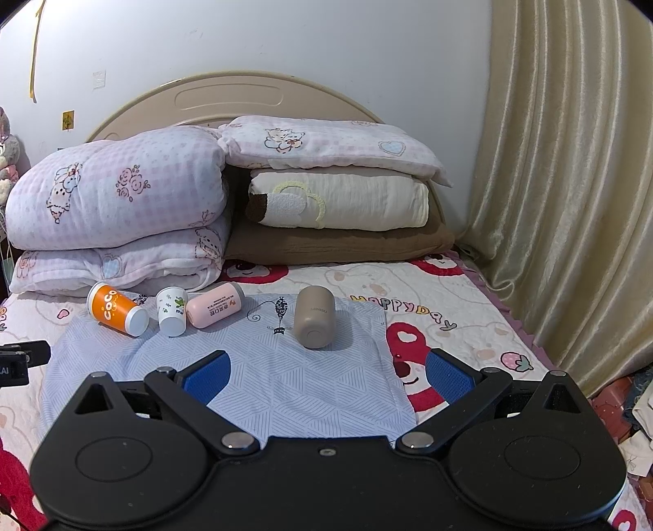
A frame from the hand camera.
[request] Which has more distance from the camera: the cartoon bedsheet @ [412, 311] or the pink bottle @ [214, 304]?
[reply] The cartoon bedsheet
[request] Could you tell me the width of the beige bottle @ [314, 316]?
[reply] 7.5 centimetres
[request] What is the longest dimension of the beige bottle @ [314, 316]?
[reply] 12.3 centimetres
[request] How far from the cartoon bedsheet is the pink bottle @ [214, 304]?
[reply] 44.1 centimetres
